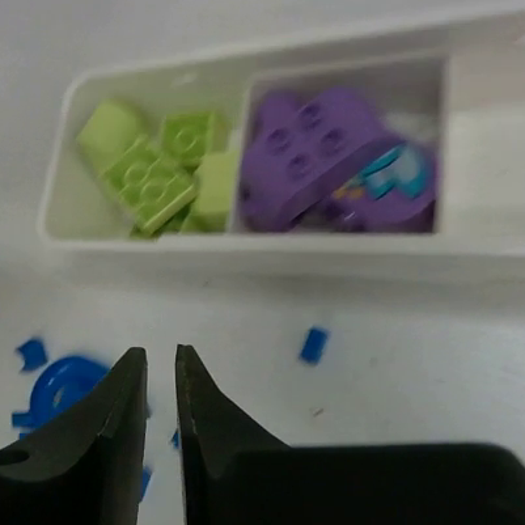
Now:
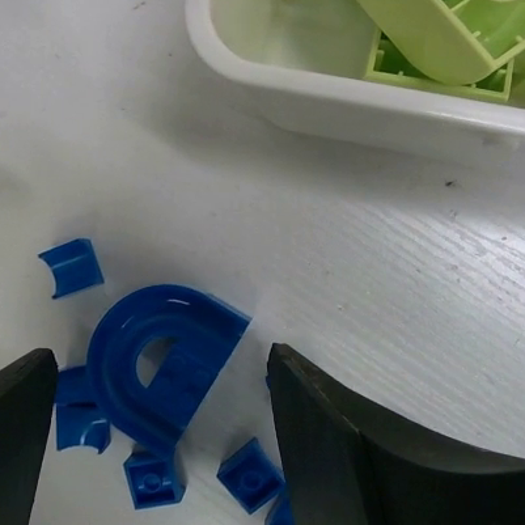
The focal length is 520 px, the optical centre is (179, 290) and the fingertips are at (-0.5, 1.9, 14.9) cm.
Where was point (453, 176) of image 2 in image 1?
[206, 278]
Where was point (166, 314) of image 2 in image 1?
[70, 372]
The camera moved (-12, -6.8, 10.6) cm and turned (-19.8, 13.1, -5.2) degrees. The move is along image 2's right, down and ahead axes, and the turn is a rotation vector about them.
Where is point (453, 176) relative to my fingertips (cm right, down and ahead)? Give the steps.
In image 1: (206, 278)
Lens distortion: small
Without the rotation = (206, 278) rotated by (19.8, -13.1, 5.2) degrees = (92, 84)
Shift in x = 92 − 453 = -361 px
Pixels from centre = 92 − 179 = -87 px
Depth = (focal length × move right − pixels from centre × move ahead) / shift = (520 × (-12) − (-87) × 10.6) / (-361) = (-6240 − (-922.2)) / (-361) = -5317.8 / (-361) = 14.7 cm
Right of the camera ≈ 7.9 cm
Down from the camera ≈ -3.3 cm
Offset = (right, down, depth) − fingertips = (7.9, -3.3, 14.7) − (-0.5, 1.9, 14.9) = (8.4, -5.2, -0.2) cm
If I closed now, would that point be between the fingertips? no
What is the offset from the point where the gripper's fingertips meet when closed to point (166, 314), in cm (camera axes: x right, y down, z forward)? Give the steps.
In image 1: (70, 372)
Lens distortion: small
Without the rotation = (70, 372) rotated by (19.8, -13.1, 5.2) degrees = (-65, 172)
Shift in x = -65 − 166 = -231 px
Pixels from centre = -65 − 179 = -244 px
Depth = (focal length × move right − pixels from centre × move ahead) / shift = (520 × (-12) − (-244) × 10.6) / (-231) = (-6240 − (-2586.4)) / (-231) = -3653.6 / (-231) = 15.8 cm
Right of the camera = (x − centre x) × depth / focal length = (166 − 179) × 15.8 / 520 = -0.4 cm
Down from the camera = (y − centre y) × depth / focal length = (314 − 290) × 15.8 / 520 = 0.7 cm
Offset = (right, down, depth) − fingertips = (-0.4, 0.7, 15.8) − (-0.5, 1.9, 14.9) = (0.1, -1.2, 0.9) cm
If I closed now, would that point be between the fingertips? maybe
